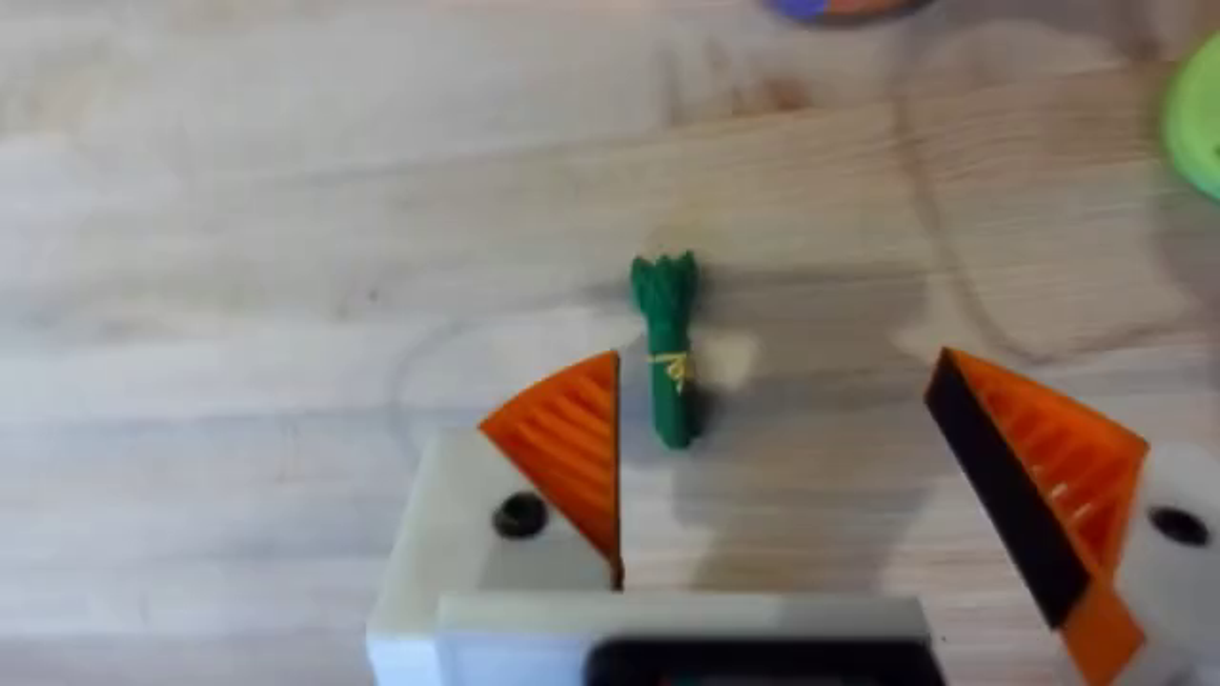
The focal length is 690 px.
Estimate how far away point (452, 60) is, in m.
0.39
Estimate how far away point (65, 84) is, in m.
0.43
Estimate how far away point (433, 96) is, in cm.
39.1
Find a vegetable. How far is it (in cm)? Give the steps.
Location: (666, 349)
Endpoints: (665, 256), (665, 443)
Apparent size = 443 − 256 = 187 px
Actual size ≈ 9.4 cm
Depth = focal length × actual size / apparent size = 690 × 9.4 / 187 = 34.7 cm
